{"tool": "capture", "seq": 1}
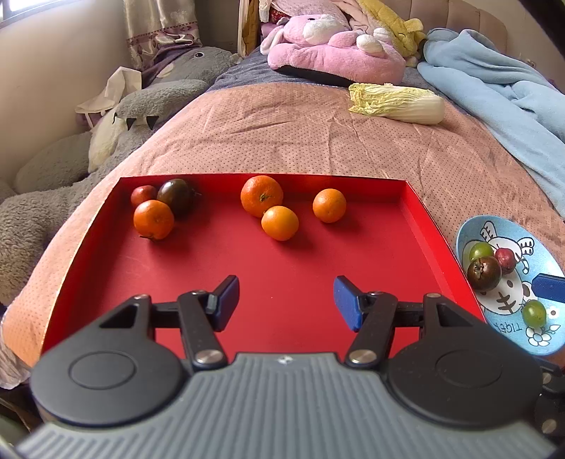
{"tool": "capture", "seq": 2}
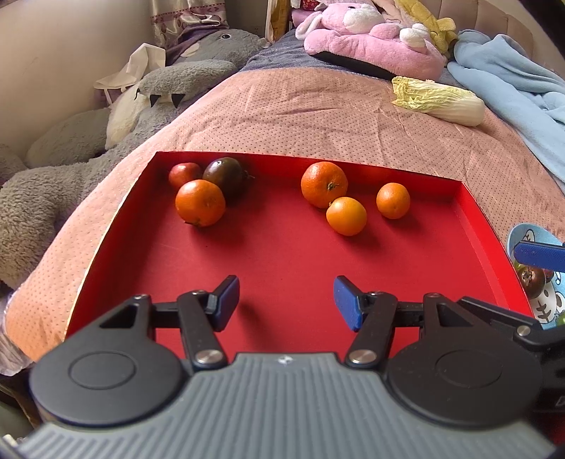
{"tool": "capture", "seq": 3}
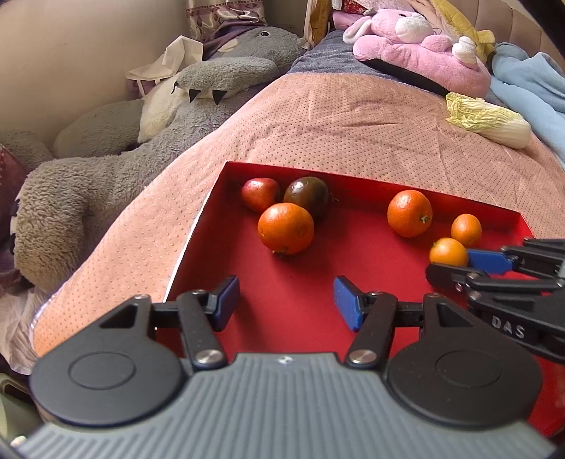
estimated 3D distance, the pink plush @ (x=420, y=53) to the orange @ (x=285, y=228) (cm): 56.7
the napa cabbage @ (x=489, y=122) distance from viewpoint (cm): 36.4
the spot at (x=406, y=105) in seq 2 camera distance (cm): 43.2
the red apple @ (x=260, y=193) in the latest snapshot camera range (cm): 20.3
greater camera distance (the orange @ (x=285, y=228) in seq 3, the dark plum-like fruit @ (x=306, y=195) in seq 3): dark plum-like fruit
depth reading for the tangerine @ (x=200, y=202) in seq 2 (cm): 18.5
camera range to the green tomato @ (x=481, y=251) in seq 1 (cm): 22.8
